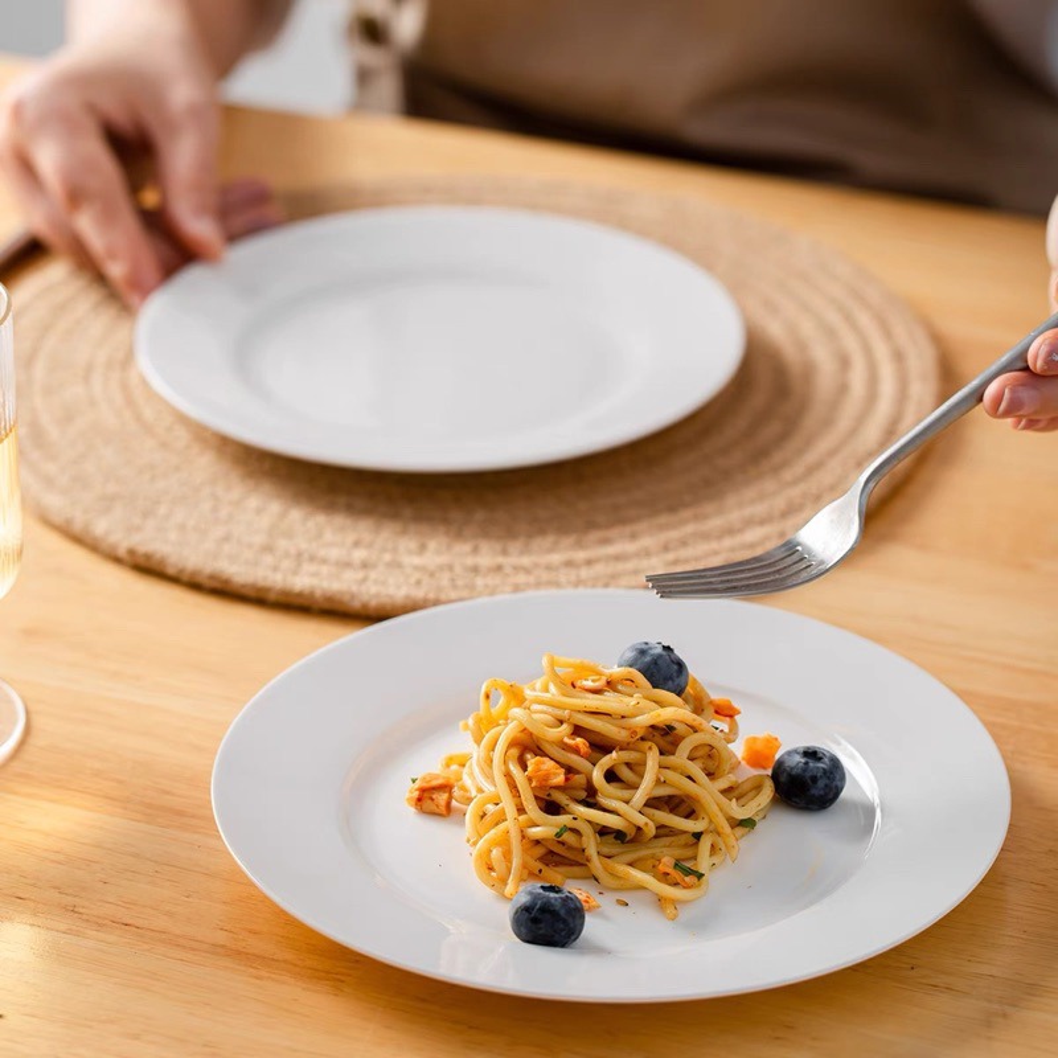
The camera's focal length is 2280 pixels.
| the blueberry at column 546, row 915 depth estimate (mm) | 586 |
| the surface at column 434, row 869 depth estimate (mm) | 619 |
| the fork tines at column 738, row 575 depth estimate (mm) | 704 |
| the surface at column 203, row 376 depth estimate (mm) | 871 |
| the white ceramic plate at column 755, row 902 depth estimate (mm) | 610 |
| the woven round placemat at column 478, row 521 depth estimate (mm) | 801 |
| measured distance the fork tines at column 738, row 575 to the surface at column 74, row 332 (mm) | 359 |
